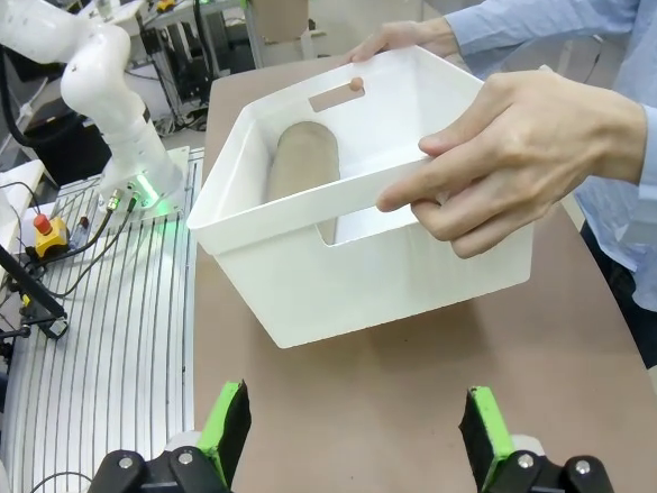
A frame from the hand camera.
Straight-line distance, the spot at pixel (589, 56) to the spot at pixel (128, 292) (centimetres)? 425.2 cm
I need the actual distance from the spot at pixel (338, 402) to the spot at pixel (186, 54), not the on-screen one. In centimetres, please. 291.0 cm
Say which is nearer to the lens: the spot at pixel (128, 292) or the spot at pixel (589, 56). The spot at pixel (128, 292)
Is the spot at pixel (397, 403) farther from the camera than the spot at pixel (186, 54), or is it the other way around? The spot at pixel (186, 54)
